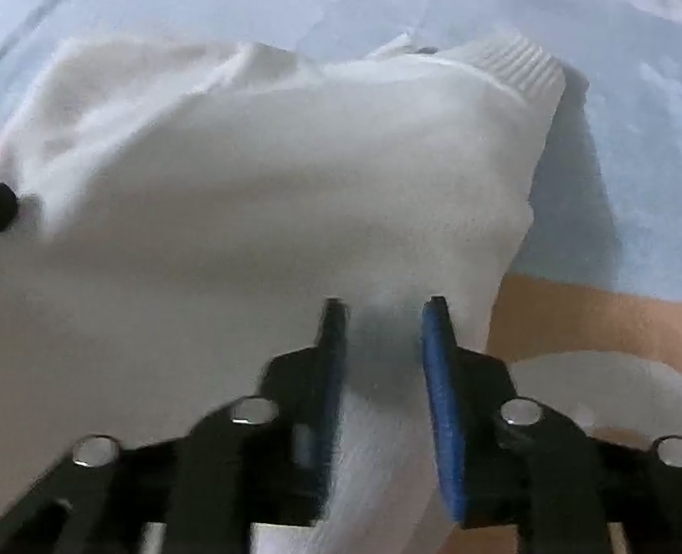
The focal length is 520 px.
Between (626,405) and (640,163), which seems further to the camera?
(640,163)

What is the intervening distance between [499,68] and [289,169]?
0.355 feet

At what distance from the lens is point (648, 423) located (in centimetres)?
14.8

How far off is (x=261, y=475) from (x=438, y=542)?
0.098m

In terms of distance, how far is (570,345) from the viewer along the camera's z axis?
16.7cm

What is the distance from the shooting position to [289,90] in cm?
17.5

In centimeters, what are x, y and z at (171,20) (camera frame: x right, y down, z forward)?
(-11.6, -16.5, 29.9)

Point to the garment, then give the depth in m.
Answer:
(226, 189), 0.155 m

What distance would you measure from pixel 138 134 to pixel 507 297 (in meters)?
0.141

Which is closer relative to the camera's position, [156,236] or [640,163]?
[156,236]

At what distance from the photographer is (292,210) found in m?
0.149

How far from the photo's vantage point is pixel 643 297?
6.62 inches

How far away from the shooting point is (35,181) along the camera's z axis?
0.540 ft

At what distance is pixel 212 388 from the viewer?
0.462 ft

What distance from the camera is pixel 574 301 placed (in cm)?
17.4

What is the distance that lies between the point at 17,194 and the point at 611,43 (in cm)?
29.1

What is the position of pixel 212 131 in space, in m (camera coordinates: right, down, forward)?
(-0.044, -0.047, 0.164)
